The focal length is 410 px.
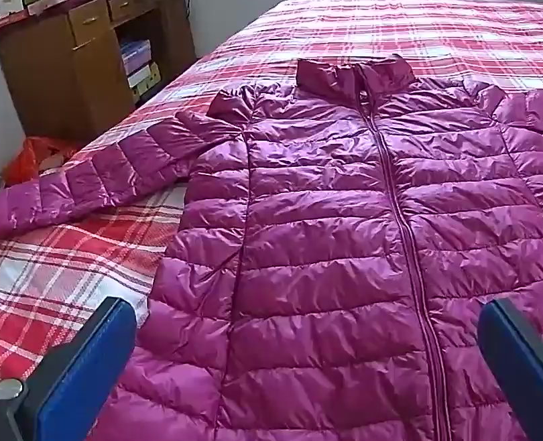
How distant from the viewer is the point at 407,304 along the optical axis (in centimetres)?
30.2

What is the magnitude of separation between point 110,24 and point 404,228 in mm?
1977

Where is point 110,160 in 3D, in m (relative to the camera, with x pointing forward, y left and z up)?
(0.555, 0.230, 0.081)

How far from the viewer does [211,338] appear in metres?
0.315

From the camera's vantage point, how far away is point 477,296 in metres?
0.295

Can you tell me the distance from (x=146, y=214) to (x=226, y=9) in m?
2.442

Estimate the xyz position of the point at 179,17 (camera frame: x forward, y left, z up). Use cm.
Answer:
(240.7, 62.1, 129.9)

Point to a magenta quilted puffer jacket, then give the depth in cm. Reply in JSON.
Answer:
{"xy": [368, 277], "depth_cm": 32.9}

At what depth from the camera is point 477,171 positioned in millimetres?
409

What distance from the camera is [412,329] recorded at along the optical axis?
28.5cm

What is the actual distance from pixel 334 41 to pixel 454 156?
24.35 inches

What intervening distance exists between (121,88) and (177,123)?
1.641 m

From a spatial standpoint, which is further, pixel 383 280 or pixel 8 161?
pixel 8 161

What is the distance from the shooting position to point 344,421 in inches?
9.80

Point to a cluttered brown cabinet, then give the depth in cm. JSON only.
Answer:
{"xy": [87, 55], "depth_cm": 169.7}

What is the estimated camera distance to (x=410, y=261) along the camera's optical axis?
33.4cm

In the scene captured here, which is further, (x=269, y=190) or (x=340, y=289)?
(x=269, y=190)

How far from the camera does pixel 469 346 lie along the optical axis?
265 millimetres

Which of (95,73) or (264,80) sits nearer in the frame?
(264,80)
